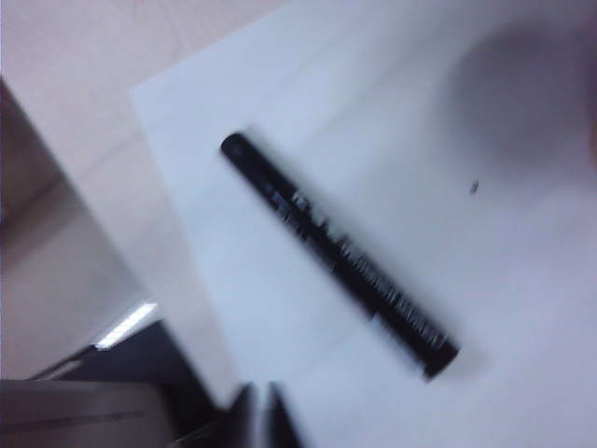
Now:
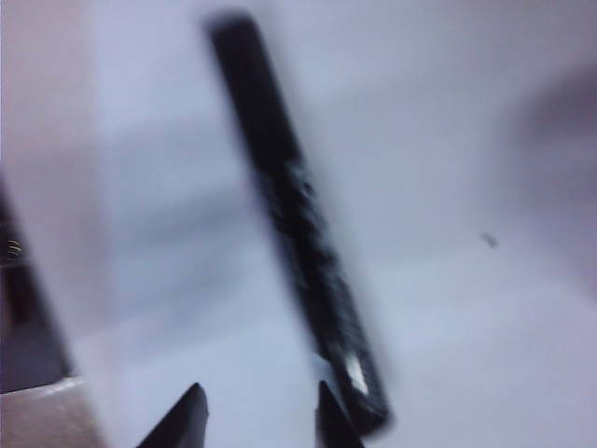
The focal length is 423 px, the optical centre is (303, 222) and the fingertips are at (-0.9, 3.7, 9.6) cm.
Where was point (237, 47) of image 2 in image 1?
[235, 148]
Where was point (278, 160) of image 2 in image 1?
[287, 198]
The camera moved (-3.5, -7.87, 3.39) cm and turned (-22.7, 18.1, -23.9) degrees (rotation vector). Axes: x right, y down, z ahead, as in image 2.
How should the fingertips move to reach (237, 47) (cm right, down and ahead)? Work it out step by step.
Match in image 1: (235, 148)
Lens distortion: small
Corrected for the turn = (235, 148) rotated by (22.7, -18.1, 23.9) degrees = (150, -128)
Parallax in y = -128 − 47 = -175 px
Pixels from centre = -128 − 222 = -350 px
Depth = (focal length × move down − pixels from centre × move ahead) ÷ parallax = (423 × (-7.87) − (-350) × 3.39) ÷ (-175) = (-3329.01 − (-1186.5)) ÷ (-175) = -2142.51 ÷ (-175) = 12.2 cm
Right of the camera = (x − centre x) × depth ÷ focal length = (237 − 303) × 12.2 ÷ 423 = -1.9 cm
Down from the camera = (y − centre y) × depth ÷ focal length = (47 − 222) × 12.2 ÷ 423 = -5.0 cm
From the fingertips = (right, down, depth) − fingertips = (-1.9, -5.0, 12.2) − (-0.9, 3.7, 9.6) = (-1.0, -8.7, 2.6) cm
Between the fingers? no
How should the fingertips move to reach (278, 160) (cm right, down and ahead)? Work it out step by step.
Match in image 1: (287, 198)
Lens distortion: small
Corrected for the turn = (287, 198) rotated by (22.7, -18.1, 23.9) degrees = (192, -24)
Parallax in y = -24 − 160 = -184 px
Pixels from centre = -24 − 222 = -246 px
Depth = (focal length × move down − pixels from centre × move ahead) ÷ parallax = (423 × (-7.87) − (-246) × 3.39) ÷ (-184) = (-3329.01 − (-833.94)) ÷ (-184) = -2495.07 ÷ (-184) = 13.6 cm
Right of the camera = (x − centre x) × depth ÷ focal length = (278 − 303) × 13.6 ÷ 423 = -0.8 cm
Down from the camera = (y − centre y) × depth ÷ focal length = (160 − 222) × 13.6 ÷ 423 = -2.0 cm
From the fingertips = (right, down, depth) − fingertips = (-0.8, -2.0, 13.6) − (-0.9, 3.7, 9.6) = (0.1, -5.7, 4.0) cm
Between the fingers? no
